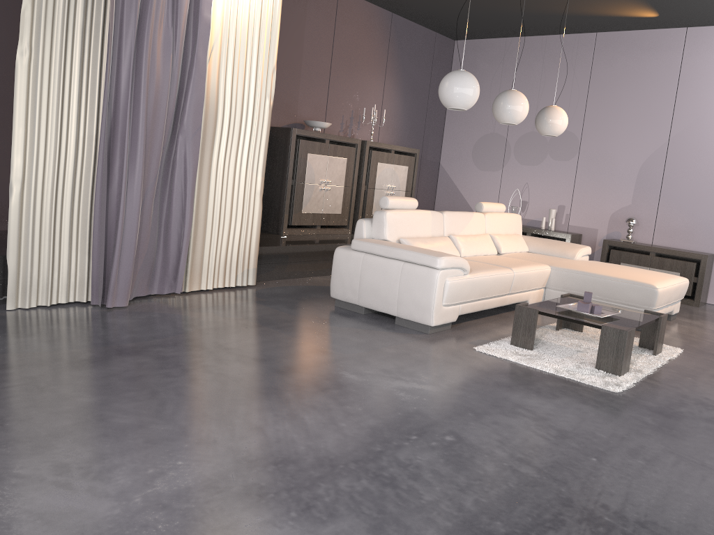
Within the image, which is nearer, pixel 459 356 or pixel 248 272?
pixel 459 356

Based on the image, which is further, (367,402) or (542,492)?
(367,402)

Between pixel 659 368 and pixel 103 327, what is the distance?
3369 mm

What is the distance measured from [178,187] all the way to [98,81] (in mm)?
832

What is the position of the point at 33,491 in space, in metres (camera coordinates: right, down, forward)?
(-0.94, 0.74, 1.80)

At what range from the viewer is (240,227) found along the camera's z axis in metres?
4.82

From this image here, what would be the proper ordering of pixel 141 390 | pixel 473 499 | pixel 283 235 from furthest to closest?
1. pixel 283 235
2. pixel 141 390
3. pixel 473 499

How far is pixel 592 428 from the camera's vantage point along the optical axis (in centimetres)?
277

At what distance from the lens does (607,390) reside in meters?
3.33

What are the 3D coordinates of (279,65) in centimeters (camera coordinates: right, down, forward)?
(-80, -177, 637)

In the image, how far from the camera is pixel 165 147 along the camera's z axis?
410 cm

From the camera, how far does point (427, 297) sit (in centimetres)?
407

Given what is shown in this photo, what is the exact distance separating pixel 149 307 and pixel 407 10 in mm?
5089

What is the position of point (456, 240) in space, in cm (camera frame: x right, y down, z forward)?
(84, 3, 524)

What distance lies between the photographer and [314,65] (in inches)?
266

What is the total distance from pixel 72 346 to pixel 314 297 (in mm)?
2094

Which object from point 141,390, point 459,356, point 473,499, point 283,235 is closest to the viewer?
point 473,499

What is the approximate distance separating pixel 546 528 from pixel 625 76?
260 inches

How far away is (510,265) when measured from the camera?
4980 millimetres

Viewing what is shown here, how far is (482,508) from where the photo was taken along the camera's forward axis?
197 centimetres

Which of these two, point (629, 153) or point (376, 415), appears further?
point (629, 153)

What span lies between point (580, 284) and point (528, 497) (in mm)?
3454

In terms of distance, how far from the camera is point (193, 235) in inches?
176
